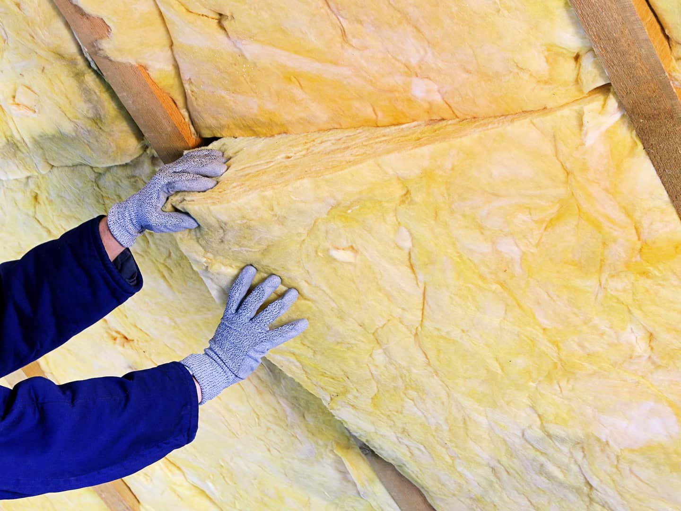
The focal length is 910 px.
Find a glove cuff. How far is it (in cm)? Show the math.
Position in the image: (208, 375)
Endpoints: (188, 356), (223, 390)
Span in the image = sqrt((223 - 188)^2 + (390 - 356)^2) = 49 px
Actual span: about 7.6 cm
Distance = focal length * actual span / span in the image = 910 * 7.6 / 49 = 141.1 cm
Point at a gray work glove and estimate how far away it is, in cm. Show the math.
Position in the image: (243, 334)
Endpoints: (199, 404), (280, 278)
Span in the image = sqrt((280 - 199)^2 + (404 - 278)^2) = 150 px
Actual span: about 23.6 cm
Distance = focal length * actual span / span in the image = 910 * 23.6 / 150 = 143.2 cm
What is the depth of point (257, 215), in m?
1.376
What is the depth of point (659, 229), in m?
1.209
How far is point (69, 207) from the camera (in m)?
1.839
